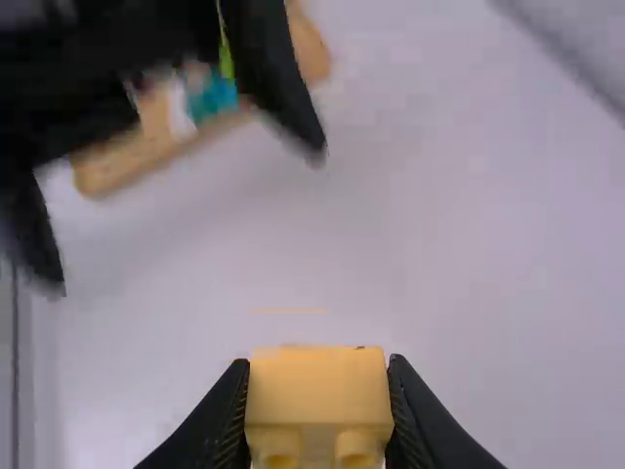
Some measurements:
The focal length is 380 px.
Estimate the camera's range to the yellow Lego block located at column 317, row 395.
~8.0 centimetres
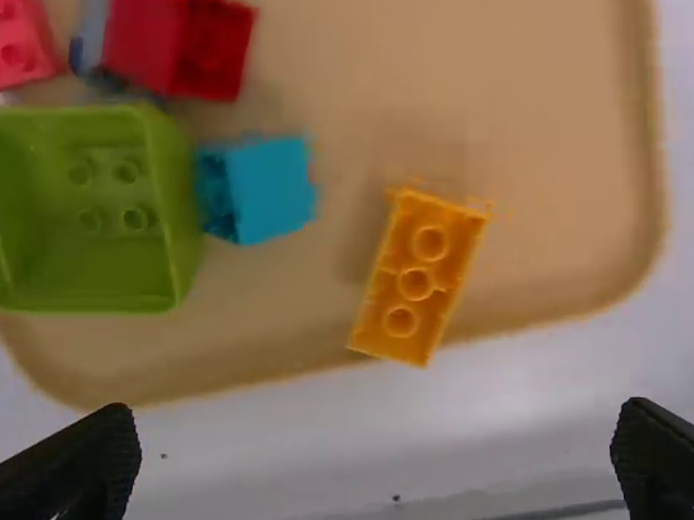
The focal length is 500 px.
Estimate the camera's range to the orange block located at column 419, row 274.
~17.7 centimetres
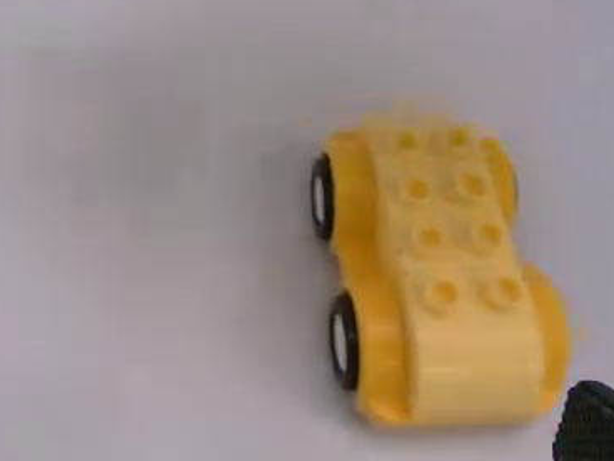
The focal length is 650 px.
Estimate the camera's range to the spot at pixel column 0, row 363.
~18.7 centimetres
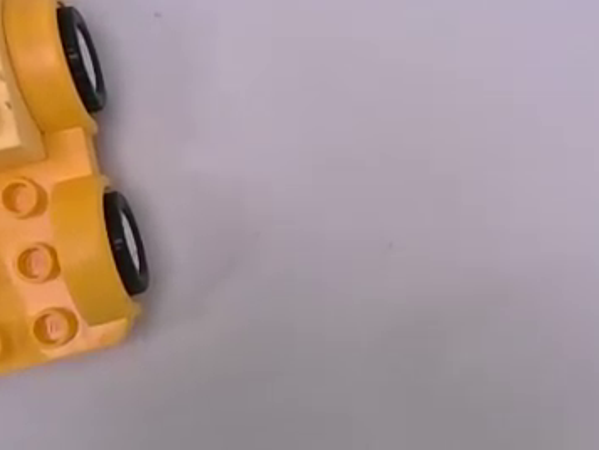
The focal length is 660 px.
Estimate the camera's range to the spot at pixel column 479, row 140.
~18.7 centimetres
